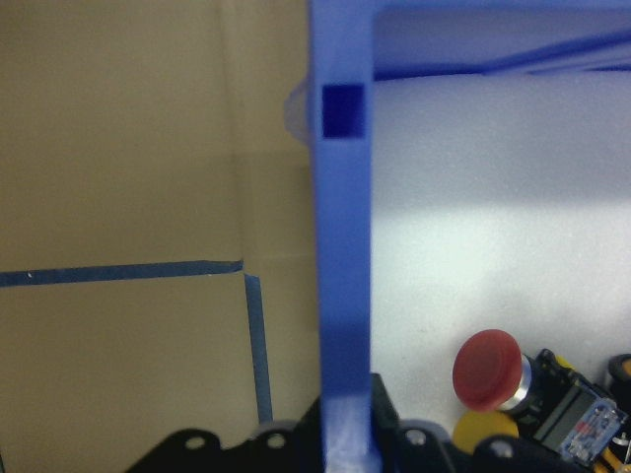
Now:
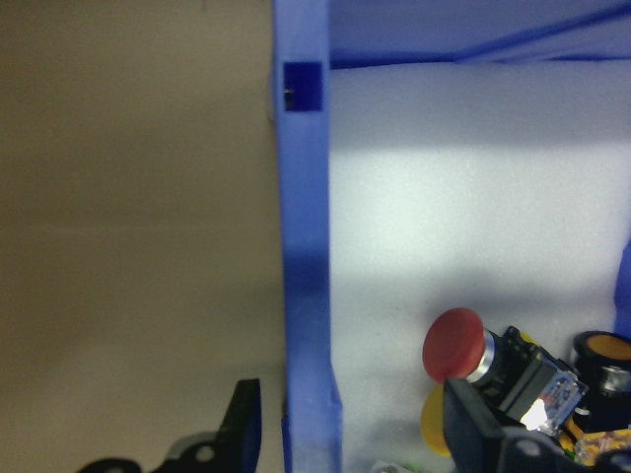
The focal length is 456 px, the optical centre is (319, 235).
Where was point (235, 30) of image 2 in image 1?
out of view
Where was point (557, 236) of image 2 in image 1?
out of view
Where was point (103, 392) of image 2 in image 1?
out of view
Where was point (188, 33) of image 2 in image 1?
out of view
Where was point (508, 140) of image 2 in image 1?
out of view
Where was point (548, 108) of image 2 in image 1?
out of view
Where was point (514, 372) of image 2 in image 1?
moved
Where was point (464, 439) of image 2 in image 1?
on the gripper
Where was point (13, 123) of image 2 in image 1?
out of view
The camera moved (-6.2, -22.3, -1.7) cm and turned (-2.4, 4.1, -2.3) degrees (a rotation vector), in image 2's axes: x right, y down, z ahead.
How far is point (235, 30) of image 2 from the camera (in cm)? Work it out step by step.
Same point in image 1: out of view, so can't triangulate
Depth by eye ≈ 20.4 cm
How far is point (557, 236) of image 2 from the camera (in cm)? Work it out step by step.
Same point in image 1: out of view, so can't triangulate
Depth by eye ≈ 24.3 cm
